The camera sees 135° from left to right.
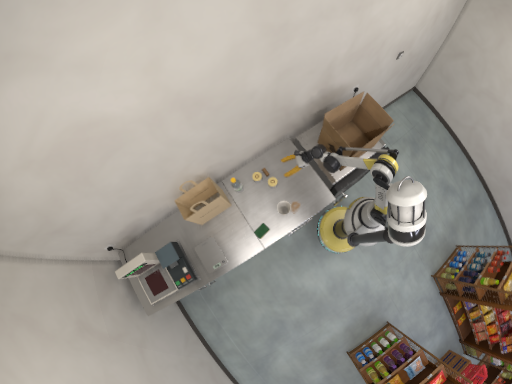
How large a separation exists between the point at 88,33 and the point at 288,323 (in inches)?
102.65

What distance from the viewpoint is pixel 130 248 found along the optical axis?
5.011 feet

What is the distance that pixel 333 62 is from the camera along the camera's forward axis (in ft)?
3.44

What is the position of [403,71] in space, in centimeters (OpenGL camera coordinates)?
(160.5, 131.2, -171.6)

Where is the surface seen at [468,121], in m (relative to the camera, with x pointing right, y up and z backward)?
(2.954, 0.980, -1.854)

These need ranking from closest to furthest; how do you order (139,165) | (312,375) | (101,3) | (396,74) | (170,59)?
(101,3), (170,59), (139,165), (396,74), (312,375)

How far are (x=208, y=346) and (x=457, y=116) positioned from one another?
4459 millimetres

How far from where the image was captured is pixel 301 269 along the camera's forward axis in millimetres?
2159

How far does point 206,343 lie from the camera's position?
202.3cm

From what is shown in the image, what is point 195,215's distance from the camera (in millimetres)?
1267

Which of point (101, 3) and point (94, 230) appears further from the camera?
point (94, 230)

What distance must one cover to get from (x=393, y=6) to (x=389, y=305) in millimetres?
2755

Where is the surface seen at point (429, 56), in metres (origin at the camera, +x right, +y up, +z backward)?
(2.178, 1.701, -1.712)

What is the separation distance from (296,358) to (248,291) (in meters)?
0.99

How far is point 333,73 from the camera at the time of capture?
45.49 inches

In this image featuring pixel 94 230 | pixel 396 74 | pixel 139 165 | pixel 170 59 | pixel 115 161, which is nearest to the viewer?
pixel 170 59

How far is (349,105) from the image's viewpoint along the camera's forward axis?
1.27 meters

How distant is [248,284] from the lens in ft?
7.16

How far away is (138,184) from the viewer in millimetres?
1022

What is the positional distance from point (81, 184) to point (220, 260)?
992 millimetres

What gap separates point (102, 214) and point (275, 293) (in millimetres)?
1820

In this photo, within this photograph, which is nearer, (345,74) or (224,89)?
(224,89)

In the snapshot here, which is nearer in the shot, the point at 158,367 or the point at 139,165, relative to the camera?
the point at 139,165
